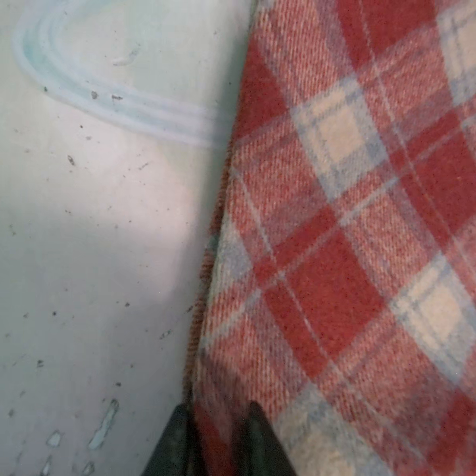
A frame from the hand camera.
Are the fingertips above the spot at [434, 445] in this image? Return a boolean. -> True
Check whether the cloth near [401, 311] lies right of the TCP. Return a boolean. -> True
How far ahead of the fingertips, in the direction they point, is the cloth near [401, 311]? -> 2.7 cm
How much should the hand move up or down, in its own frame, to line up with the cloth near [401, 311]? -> Up: 2.0 cm
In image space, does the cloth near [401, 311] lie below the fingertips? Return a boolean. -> False
